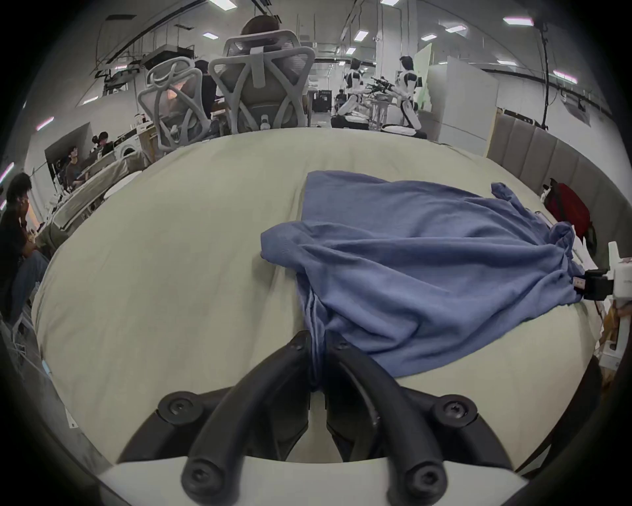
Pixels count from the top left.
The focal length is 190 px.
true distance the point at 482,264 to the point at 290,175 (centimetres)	32.8
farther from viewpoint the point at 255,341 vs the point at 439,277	point at 439,277
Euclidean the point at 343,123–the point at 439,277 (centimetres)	359.3
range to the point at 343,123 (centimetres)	282.2
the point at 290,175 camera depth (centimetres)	32.7
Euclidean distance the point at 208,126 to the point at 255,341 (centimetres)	158.2
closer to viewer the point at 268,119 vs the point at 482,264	point at 482,264
